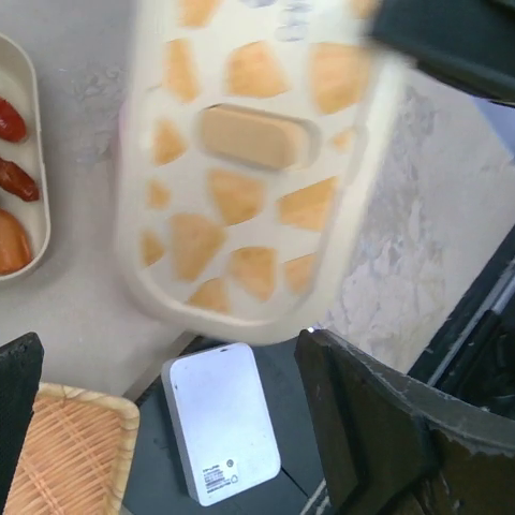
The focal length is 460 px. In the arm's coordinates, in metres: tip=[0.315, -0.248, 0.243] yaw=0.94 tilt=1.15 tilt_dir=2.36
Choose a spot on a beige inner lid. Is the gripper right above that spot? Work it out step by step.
Beige inner lid: pixel (251, 136)
Where the gripper would land: (89, 371)
Offset right in the picture: about 0.026 m
Offset up in the picture: about 0.077 m
Picture right, in the arm's axes = (cos(yaw), sin(yaw)) = (cos(0.94), sin(0.94)) = (0.590, 0.808)
Picture up, in the arm's axes = (-sin(yaw), cos(yaw)) = (-0.808, 0.590)
Move = offset right * picture right + offset up * picture up = 0.026 * (0.590, 0.808) + 0.077 * (-0.808, 0.590) = (-0.047, 0.066) m
Goal = tip + move = (0.315, -0.248) + (-0.047, 0.066) = (0.268, -0.182) m
Distance to move = sqrt((-0.047)^2 + 0.066^2) = 0.081 m
Lined up (within 0.02 m)? 0.081 >= 0.02, so no
